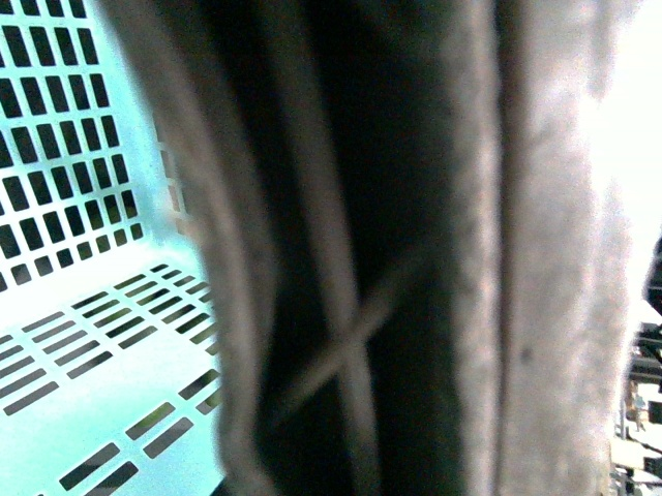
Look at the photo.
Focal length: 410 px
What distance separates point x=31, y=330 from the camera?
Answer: Approximately 261 mm
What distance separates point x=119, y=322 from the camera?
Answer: Approximately 263 mm
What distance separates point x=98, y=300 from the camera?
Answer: Approximately 283 mm
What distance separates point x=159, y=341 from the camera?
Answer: Approximately 269 mm
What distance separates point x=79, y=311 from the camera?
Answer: Approximately 271 mm
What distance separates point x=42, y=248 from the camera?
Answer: Approximately 272 mm
